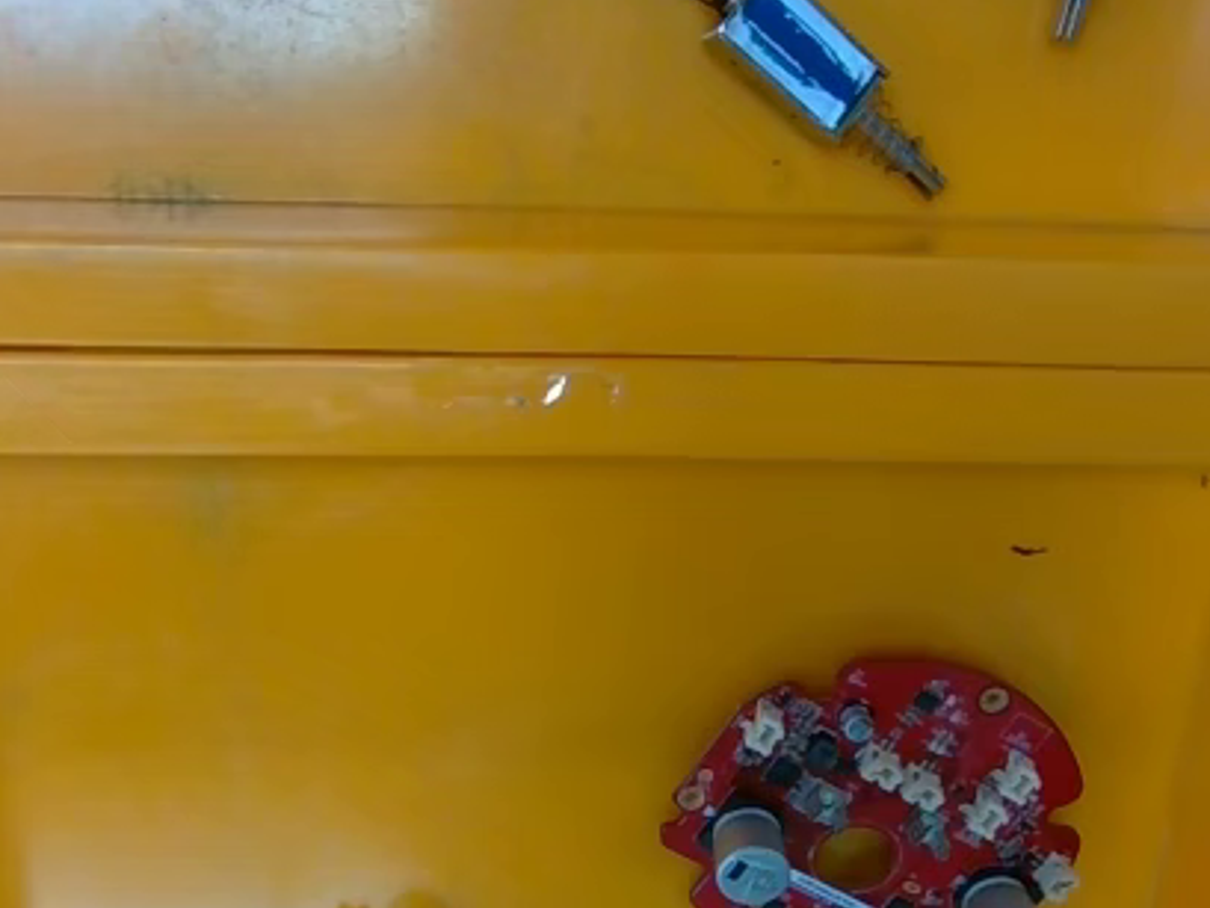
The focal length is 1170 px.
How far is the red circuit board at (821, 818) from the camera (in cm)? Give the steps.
Physical span: about 8.7 cm
Endpoints: (666, 822), (1051, 813)
Span in the image = sqrt((1051 - 666)^2 + (822 - 813)^2) = 385 px
Depth = focal length * physical span / span in the image = 1170 * 8.7 / 385 = 26.4 cm
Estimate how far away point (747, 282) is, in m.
0.17
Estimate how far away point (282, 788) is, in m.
0.26
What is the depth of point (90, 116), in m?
0.22
